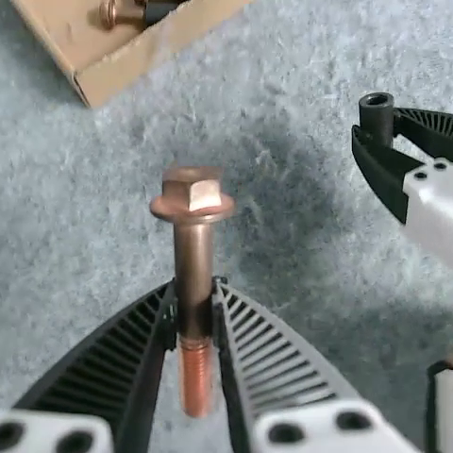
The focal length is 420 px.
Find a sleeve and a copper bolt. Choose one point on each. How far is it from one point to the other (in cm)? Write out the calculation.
Sleeve: at (375, 110), depth ≈ 23.2 cm
Copper bolt: at (193, 256), depth ≈ 11.6 cm
Difference in the image plane ≈ 11.9 cm
Depth difference = 23.2 − 11.6 = 11.6 cm
Straight-line distance = √(difference in the image plane² + depth difference²) = √(11.9² + 11.6²) = 16.6 cm
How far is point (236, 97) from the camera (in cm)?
31.3
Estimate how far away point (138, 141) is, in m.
0.31
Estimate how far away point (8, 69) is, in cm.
31.8
